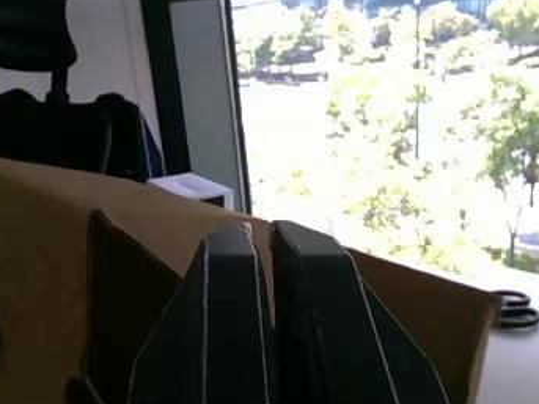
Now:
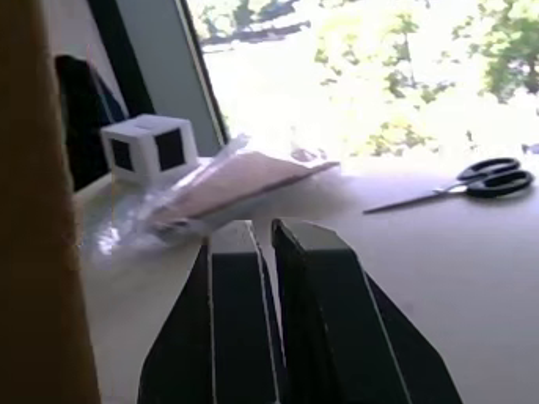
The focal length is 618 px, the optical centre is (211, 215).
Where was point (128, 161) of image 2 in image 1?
hidden
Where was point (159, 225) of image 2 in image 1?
hidden
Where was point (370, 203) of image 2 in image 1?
hidden
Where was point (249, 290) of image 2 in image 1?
on the gripper
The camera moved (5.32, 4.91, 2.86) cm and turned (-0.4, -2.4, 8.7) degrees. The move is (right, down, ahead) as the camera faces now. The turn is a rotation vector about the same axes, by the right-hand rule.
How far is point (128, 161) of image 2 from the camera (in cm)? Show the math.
Same point in image 1: hidden, so can't triangulate
Depth ≈ 68.9 cm
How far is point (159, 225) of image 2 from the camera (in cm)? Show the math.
Same point in image 1: hidden, so can't triangulate
Depth ≈ 59.6 cm
